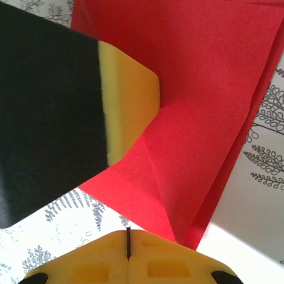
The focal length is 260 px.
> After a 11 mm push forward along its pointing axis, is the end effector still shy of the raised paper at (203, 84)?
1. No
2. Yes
2. Yes
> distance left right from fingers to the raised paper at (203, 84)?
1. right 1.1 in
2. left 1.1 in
1. right 1.1 in
